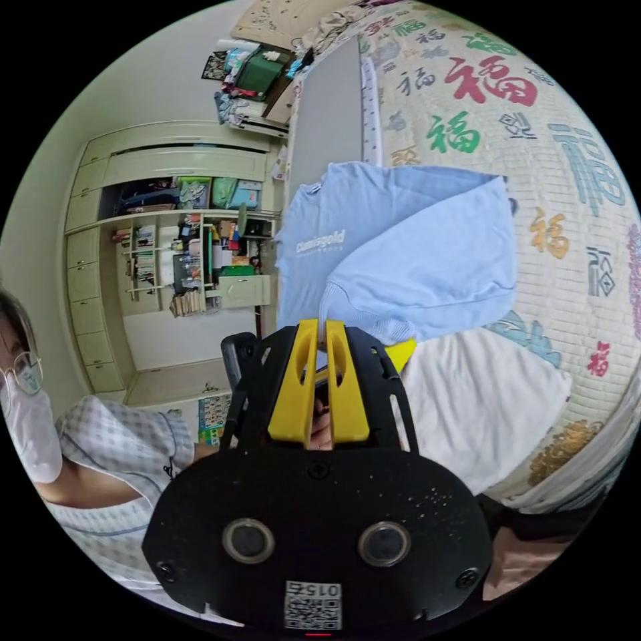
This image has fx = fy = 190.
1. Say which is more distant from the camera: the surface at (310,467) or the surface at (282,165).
surface at (282,165)
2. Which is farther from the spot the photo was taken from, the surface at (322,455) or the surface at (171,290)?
surface at (171,290)
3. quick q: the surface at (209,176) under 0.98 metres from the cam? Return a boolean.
false
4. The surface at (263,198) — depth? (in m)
1.89
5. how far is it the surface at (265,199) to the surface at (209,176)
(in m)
0.74
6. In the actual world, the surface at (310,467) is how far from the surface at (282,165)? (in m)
2.09
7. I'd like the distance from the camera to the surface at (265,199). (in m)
1.90
